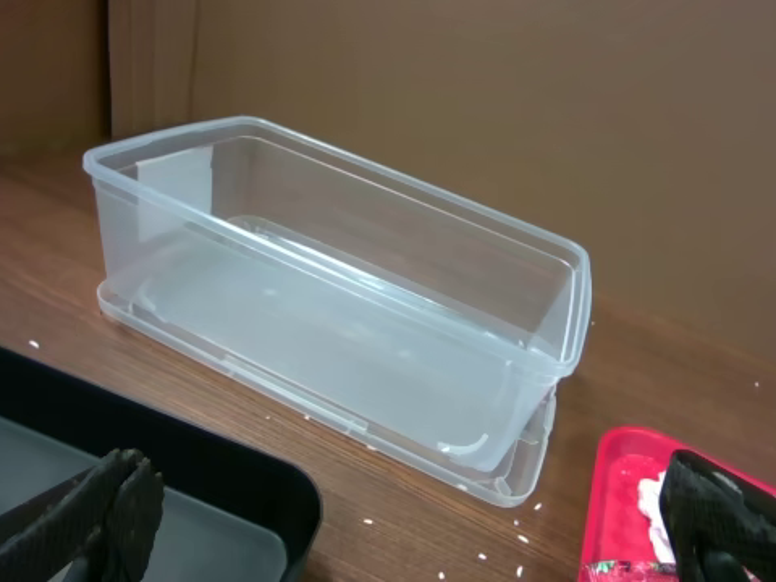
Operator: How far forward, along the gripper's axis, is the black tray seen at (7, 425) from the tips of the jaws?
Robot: 14.0 cm or so.
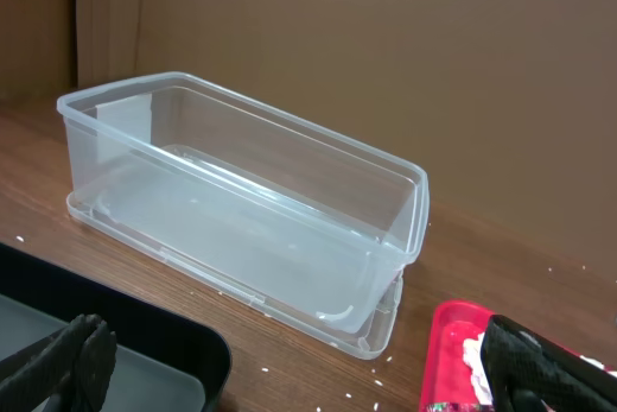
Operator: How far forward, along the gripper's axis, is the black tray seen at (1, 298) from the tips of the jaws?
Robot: 13.9 cm or so.
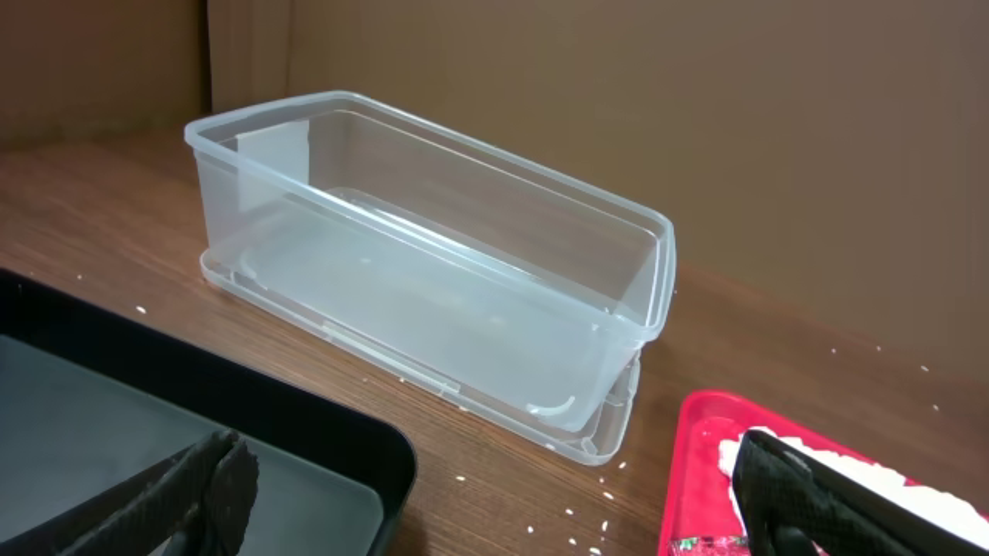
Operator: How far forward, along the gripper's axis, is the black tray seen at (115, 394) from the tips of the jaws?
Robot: 14.1 cm or so.
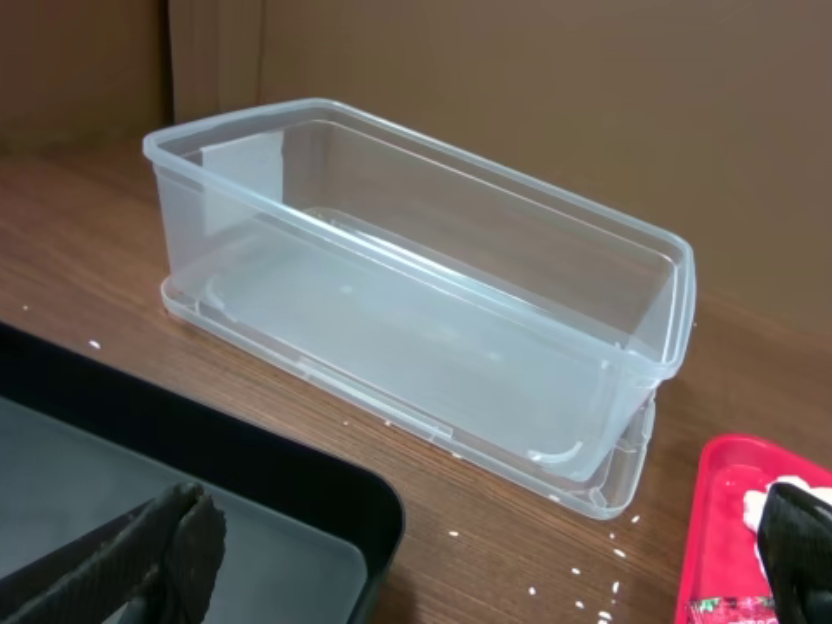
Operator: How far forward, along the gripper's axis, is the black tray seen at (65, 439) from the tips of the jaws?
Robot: 14.0 cm or so.
